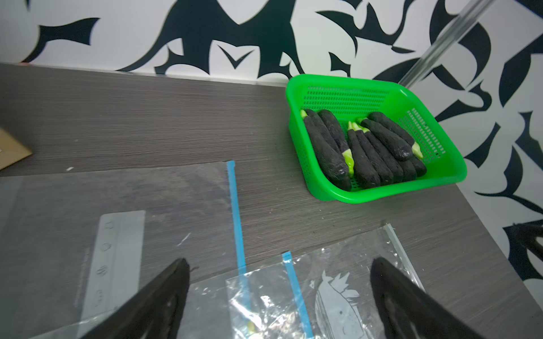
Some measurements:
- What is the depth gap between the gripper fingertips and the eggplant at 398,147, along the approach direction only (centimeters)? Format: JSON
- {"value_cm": 32}
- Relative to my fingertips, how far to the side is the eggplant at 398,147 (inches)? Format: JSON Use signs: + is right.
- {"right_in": 11}
